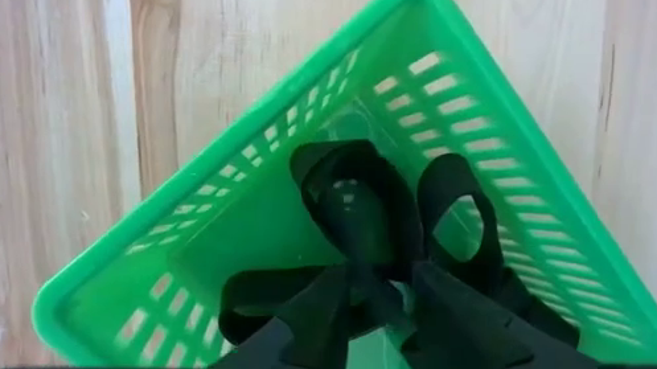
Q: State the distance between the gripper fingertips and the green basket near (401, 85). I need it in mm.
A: ~59 millimetres
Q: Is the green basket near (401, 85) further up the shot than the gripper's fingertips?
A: yes
